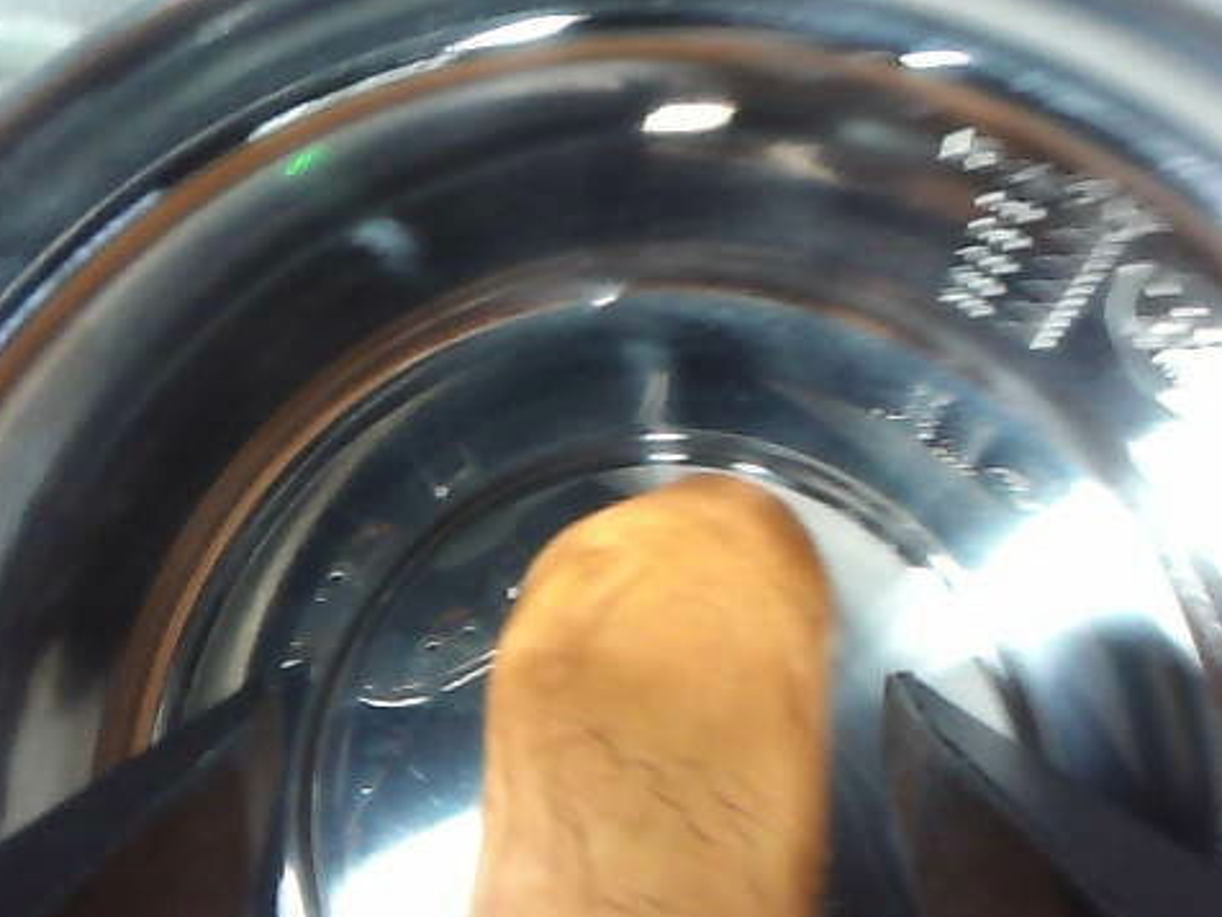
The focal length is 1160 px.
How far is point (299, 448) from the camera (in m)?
0.213
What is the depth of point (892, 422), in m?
0.202
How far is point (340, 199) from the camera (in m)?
0.176
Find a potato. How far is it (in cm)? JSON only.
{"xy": [655, 751], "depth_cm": 14.6}
